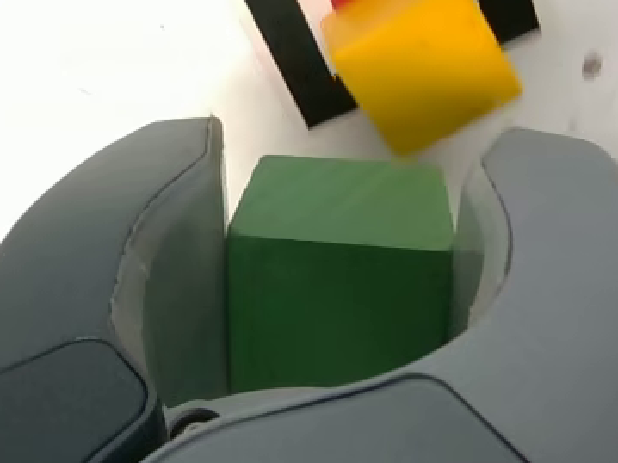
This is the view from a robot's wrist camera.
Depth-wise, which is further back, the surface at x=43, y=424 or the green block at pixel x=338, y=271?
the green block at pixel x=338, y=271
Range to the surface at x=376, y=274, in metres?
0.12 metres
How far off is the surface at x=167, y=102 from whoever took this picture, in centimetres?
27 centimetres
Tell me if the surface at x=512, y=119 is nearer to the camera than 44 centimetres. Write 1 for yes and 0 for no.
1
